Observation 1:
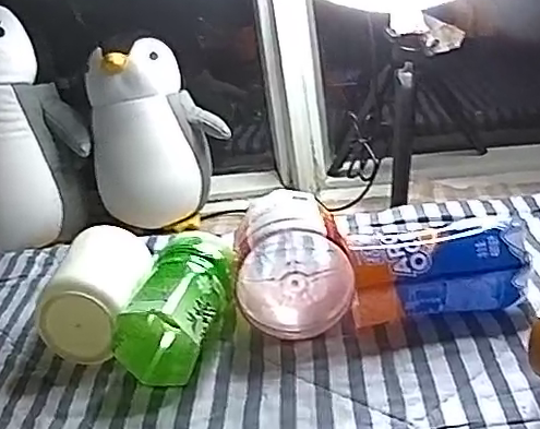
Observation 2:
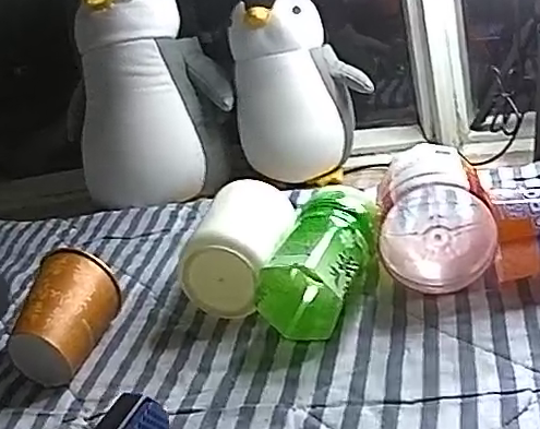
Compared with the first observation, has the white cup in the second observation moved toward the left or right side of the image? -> right
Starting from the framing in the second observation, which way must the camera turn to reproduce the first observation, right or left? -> right
